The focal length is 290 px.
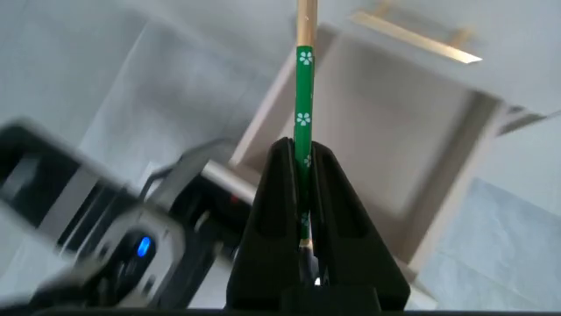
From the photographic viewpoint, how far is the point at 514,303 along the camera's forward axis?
0.843 m

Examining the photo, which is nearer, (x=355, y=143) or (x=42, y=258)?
(x=355, y=143)

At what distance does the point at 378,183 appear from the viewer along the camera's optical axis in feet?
1.999

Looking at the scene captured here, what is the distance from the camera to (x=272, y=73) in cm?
89.2

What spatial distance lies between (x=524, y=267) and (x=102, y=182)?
1.131 metres

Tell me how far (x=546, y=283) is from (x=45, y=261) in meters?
1.814

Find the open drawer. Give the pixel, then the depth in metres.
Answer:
(377,150), 0.617 metres

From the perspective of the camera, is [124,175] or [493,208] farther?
[124,175]

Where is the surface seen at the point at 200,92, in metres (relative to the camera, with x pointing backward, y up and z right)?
(-1.129, 0.250, -0.311)

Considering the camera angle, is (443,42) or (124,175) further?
(124,175)

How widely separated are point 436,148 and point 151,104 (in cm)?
106.0

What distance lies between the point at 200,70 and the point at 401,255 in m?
0.970

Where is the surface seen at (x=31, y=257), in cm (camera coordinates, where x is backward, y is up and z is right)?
(-123.3, -43.8, -107.3)

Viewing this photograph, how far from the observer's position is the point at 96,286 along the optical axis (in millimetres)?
447

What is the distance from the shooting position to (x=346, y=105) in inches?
25.00

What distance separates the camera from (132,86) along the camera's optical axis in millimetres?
1216

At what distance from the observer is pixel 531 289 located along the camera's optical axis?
0.836 meters

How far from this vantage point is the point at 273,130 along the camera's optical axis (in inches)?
22.60
